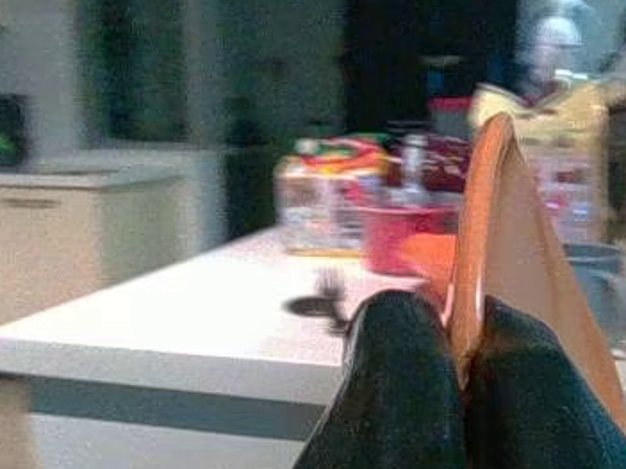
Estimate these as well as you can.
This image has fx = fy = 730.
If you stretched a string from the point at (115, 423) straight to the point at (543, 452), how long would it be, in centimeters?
about 63.9 centimeters
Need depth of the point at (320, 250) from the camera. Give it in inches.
about 40.0 inches
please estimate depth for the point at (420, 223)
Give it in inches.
about 34.0 inches
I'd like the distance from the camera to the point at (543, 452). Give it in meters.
about 0.061 meters
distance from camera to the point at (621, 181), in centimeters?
about 80.8 centimeters
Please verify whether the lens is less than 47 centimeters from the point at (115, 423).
no
